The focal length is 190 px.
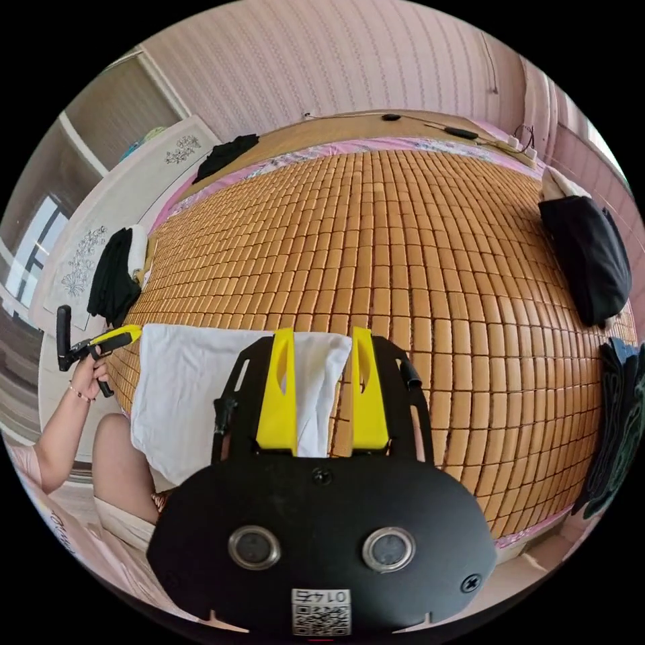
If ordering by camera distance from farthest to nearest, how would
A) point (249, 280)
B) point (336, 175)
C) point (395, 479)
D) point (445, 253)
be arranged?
point (336, 175)
point (249, 280)
point (445, 253)
point (395, 479)

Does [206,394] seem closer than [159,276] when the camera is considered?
Yes

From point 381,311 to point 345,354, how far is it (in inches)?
2.95

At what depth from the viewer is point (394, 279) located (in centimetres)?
25.1

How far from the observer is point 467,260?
0.23 m

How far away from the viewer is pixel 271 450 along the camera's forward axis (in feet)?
0.18

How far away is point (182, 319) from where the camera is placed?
352mm

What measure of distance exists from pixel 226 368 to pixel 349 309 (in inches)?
7.96

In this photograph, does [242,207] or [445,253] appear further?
[242,207]

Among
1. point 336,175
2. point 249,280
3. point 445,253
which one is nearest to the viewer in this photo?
point 445,253

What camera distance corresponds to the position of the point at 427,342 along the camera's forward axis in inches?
8.19

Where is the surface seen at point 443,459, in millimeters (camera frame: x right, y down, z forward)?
(134, 146, 158)

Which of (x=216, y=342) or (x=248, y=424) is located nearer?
(x=248, y=424)

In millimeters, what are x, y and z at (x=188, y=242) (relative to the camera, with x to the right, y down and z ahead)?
(-455, -293, 493)

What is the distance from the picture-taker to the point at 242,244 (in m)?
0.39

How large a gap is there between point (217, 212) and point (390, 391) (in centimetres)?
73.2

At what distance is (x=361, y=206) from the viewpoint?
0.33 meters

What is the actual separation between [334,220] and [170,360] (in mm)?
431

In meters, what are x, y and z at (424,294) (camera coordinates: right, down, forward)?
(0.134, -0.048, 0.230)

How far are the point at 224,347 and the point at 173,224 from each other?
896 millimetres

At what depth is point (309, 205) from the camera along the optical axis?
1.230ft

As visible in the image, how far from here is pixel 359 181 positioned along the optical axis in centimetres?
36.6

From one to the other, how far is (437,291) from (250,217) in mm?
478
